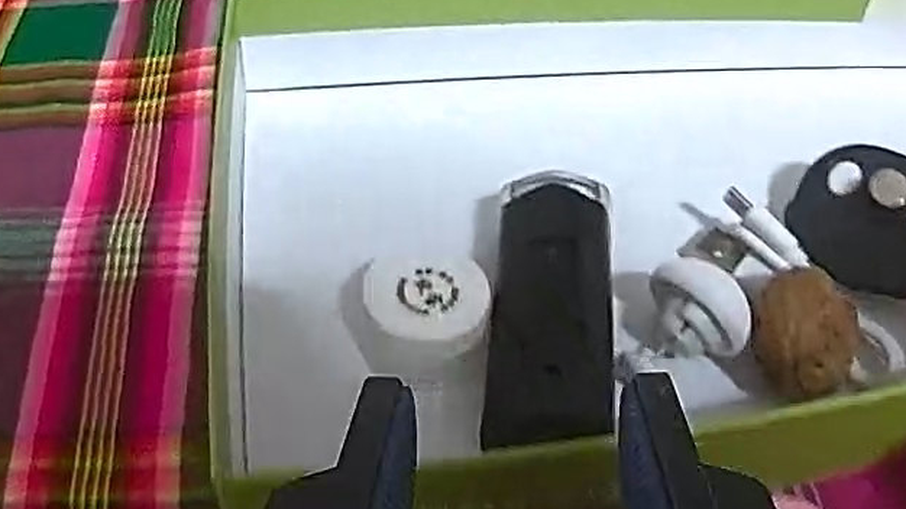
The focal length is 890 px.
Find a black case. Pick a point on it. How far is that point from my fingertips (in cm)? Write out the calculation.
Where the fingertips would meet: pixel (510, 406), depth: about 13.1 cm
Black case: pixel (550, 315), depth: about 17.9 cm
Forward = object depth - fingertip depth = 17.9 - 13.1 = 4.8 cm
Right of the fingertips: about 0.8 cm
Down from the fingertips: about -0.6 cm
Total distance = sqrt(forward^2 + right^2 + down^2) = sqrt(4.8^2 + 0.8^2 + (-0.6)^2) = 4.9 cm
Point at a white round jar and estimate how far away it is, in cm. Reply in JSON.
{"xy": [427, 304], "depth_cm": 18.1}
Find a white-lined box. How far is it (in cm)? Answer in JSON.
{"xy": [899, 407], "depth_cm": 16.0}
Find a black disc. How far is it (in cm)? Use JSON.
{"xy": [876, 217], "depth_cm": 21.9}
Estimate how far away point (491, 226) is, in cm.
22.7
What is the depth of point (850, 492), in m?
0.178
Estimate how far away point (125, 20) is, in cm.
28.2
